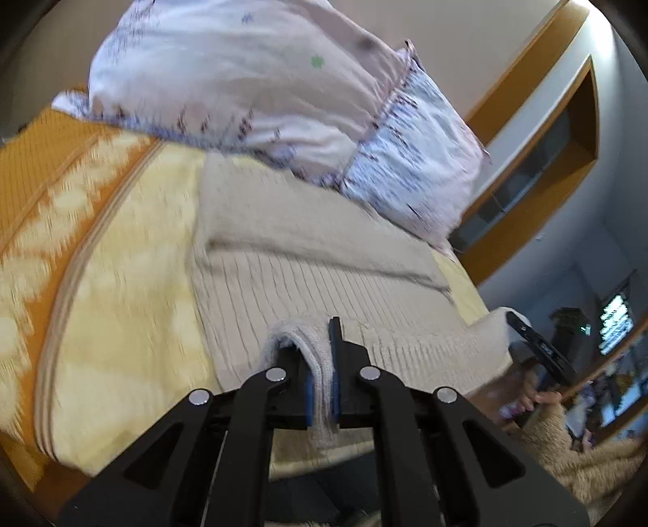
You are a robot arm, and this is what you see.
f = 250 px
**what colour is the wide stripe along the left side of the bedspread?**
it's orange.

**Compute the depth of the spot at pixel 289,441 in camera coordinates. Report lengths in mm. Answer in a sentence.**
That's 148 mm.

**Is the yellow bedspread at 134,292 set back farther from the camera than the cream knitted sweater at 324,259? True or false?**
false

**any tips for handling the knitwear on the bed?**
grip gently, don't stretch or snag it

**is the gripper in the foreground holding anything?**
yes, it has part of the beige knit garment between its fingers.

